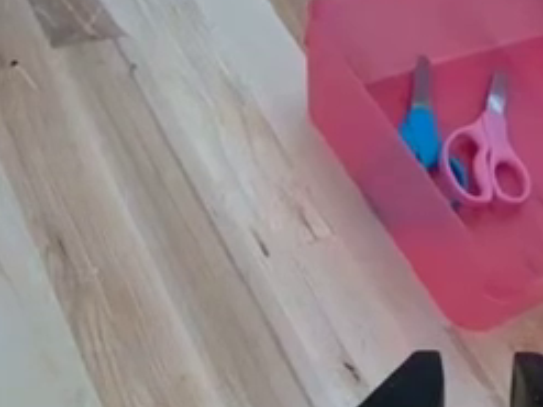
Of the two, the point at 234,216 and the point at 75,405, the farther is the point at 234,216.
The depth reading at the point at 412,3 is 40.5 centimeters.
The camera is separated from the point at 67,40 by 42.9 centimeters.
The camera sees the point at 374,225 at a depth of 37.7 centimeters.
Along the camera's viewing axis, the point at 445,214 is 30.8 centimeters out.
